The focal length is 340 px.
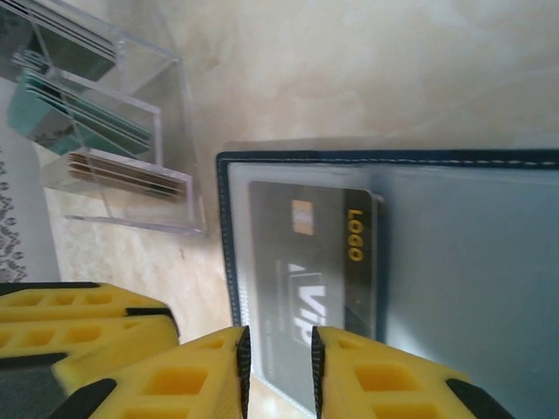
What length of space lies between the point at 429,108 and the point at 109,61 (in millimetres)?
140

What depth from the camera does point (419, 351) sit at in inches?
3.74

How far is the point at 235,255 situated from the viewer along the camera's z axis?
6.06 inches

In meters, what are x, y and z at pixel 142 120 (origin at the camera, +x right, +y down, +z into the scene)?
(-0.067, -0.045, 0.166)

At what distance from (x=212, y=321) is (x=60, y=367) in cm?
11.1

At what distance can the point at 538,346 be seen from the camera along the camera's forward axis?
74 mm

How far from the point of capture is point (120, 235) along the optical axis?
0.289 meters

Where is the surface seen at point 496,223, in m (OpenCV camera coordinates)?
(0.048, 0.002, 0.075)

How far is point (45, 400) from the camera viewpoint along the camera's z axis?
3.52 inches

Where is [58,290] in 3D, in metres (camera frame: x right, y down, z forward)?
(-0.086, 0.030, 0.133)

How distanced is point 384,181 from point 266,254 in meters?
0.059

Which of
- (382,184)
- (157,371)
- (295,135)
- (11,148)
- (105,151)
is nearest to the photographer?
(157,371)

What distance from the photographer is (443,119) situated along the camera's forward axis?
88 millimetres

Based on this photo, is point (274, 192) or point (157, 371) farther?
point (274, 192)

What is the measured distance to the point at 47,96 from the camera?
0.466 ft

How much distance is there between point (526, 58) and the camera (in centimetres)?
7.3

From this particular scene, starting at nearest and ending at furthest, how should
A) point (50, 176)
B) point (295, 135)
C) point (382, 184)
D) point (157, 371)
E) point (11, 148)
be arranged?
point (157, 371) → point (382, 184) → point (295, 135) → point (50, 176) → point (11, 148)

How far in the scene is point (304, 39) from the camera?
0.378 ft

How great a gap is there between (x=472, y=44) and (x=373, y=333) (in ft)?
0.267

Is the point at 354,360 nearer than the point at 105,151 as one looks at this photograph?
Yes

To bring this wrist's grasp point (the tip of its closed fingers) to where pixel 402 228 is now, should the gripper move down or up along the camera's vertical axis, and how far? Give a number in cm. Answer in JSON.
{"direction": "up", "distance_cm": 3.1}

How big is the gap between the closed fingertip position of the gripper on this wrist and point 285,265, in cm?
3.8

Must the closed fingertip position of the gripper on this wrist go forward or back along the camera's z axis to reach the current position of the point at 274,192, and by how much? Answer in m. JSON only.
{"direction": "forward", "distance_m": 0.033}

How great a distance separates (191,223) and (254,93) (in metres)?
0.082

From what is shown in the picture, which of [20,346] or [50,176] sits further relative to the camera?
[50,176]

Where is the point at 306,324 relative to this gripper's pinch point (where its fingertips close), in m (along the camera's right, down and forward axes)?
(0.009, 0.005, 0.030)

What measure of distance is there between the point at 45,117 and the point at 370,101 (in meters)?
0.147
